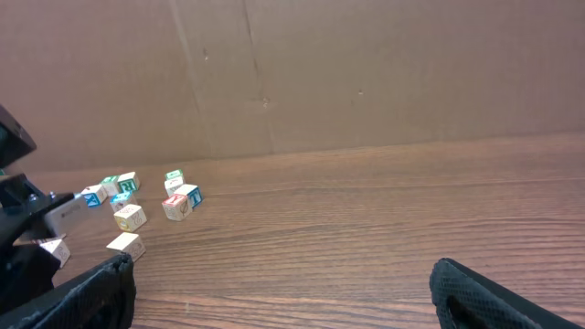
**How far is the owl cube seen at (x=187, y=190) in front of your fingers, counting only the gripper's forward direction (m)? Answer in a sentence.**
The axial distance from the jaws to the owl cube seen at (x=187, y=190) is 0.358 meters.

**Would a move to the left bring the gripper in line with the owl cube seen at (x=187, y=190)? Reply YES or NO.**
YES

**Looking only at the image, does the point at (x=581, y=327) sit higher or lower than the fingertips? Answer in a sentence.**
In the image, the point at (x=581, y=327) appears lower than the fingertips.

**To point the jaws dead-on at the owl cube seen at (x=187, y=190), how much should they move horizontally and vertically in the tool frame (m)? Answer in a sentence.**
The sideways and vertical offset from the gripper's axis to the owl cube seen at (x=187, y=190) is 0.173 meters to the left and 0.175 meters down.

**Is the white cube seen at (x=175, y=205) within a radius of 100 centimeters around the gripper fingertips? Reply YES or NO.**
YES

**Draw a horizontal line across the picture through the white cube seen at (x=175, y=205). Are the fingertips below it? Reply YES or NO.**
YES.

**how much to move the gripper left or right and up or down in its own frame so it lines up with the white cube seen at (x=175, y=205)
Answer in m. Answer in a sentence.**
The in-plane displacement from the gripper axis to the white cube seen at (x=175, y=205) amounts to 0.180 meters to the left and 0.179 meters down.

